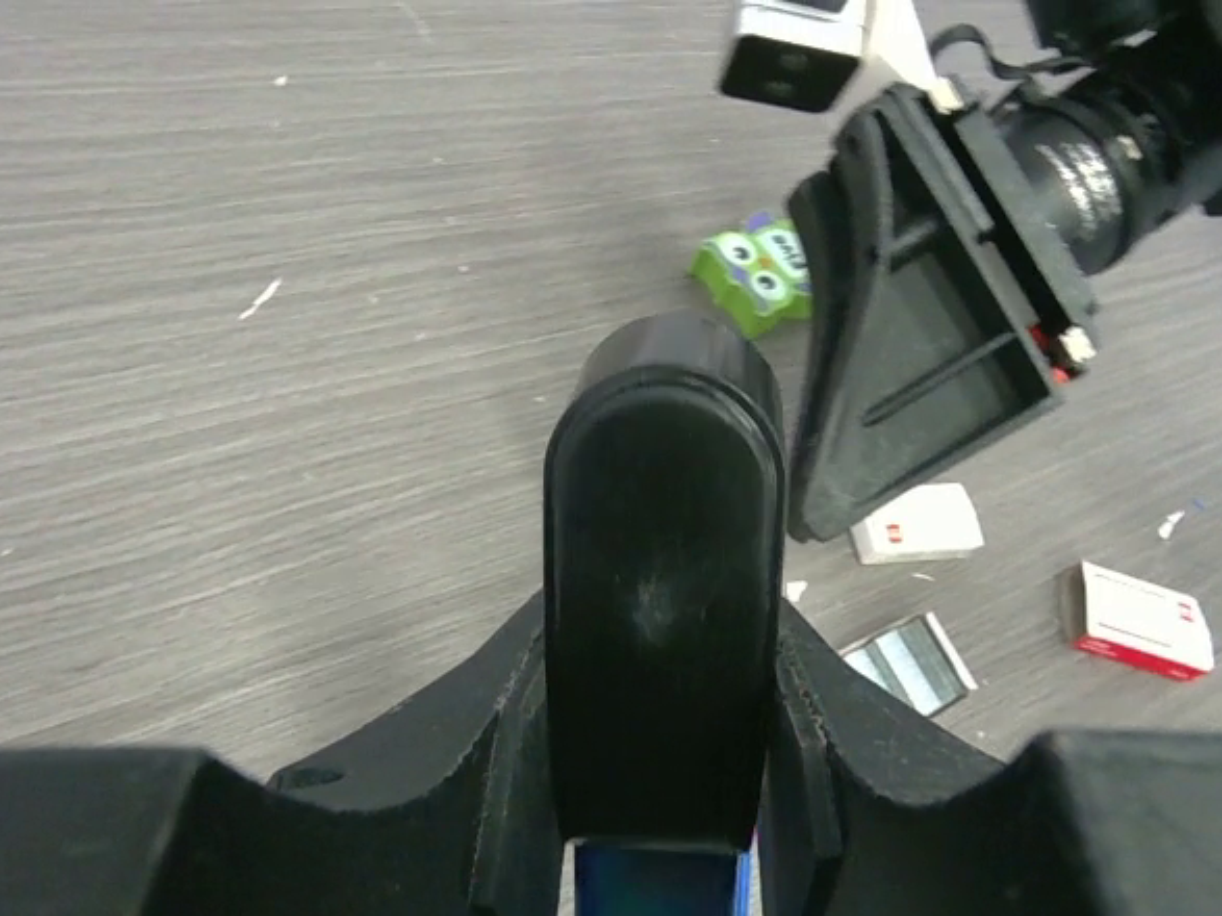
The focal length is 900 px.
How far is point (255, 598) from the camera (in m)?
0.30
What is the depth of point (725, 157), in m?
0.48
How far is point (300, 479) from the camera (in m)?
0.32
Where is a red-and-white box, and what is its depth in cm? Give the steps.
Location: (1137, 623)
Endpoints: (1065, 600), (1212, 647)
Size in the image = √((1212 − 1065)² + (647 − 600)²) = 154 px
Real size ≈ 7.3 cm
Depth = focal length × real size / size in the image = 900 × 7.3 / 154 = 42.7 cm
